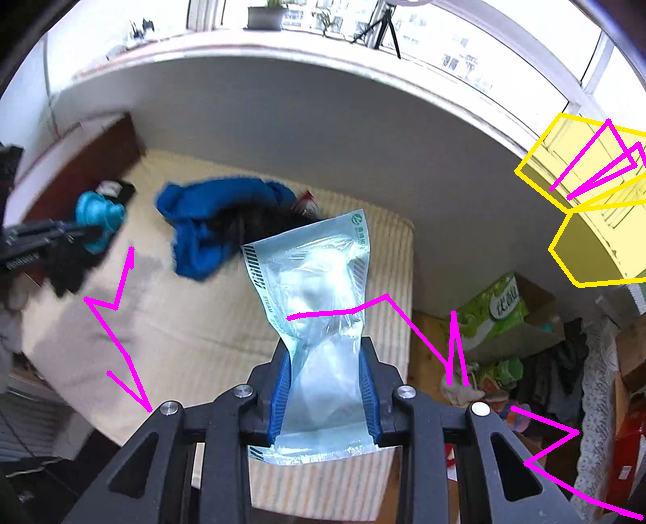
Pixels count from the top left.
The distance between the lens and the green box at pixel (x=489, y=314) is 42 cm.
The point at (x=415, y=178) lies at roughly 30 cm from the camera.
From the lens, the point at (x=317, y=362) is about 10 cm away.
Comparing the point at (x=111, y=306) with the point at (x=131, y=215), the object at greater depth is the point at (x=131, y=215).
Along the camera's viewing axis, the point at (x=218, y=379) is 20 cm out.
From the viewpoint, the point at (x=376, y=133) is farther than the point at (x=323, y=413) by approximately 17 cm.
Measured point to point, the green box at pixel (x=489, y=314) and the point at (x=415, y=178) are 32 cm apart.
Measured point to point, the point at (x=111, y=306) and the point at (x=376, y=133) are 38 cm apart.
